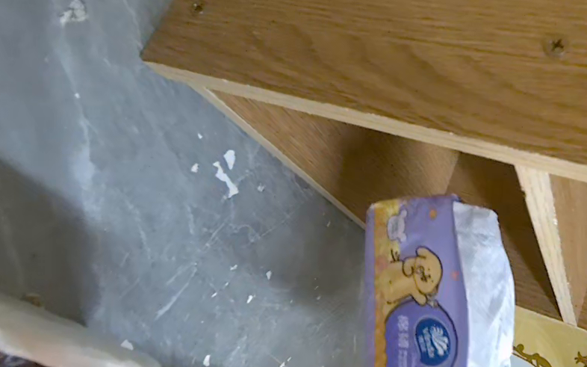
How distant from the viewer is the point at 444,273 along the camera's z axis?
216mm

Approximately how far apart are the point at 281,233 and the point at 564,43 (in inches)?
8.80

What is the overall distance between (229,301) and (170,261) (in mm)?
53

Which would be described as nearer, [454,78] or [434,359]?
[454,78]

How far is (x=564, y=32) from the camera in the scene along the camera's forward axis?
14.0 centimetres

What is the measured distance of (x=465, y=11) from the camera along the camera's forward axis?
0.163m

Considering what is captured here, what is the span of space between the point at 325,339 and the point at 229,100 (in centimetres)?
22.0

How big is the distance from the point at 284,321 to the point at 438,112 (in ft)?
0.768

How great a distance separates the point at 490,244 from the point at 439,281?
2.9cm

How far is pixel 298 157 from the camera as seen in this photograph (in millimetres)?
298

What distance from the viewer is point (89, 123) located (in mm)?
229

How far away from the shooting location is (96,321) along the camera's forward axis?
25.1cm

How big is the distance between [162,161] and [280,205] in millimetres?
89

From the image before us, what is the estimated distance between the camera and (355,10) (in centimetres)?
18.9

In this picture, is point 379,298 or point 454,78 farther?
point 379,298

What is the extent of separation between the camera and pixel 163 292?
0.902 feet

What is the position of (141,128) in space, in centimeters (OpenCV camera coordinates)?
(-6.1, -2.3, 24.6)

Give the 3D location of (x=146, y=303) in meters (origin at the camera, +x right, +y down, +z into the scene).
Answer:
(-0.065, 0.053, 0.269)

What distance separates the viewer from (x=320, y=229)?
36.3cm

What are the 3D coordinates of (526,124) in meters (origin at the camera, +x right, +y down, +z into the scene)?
(0.069, -0.017, 0.138)
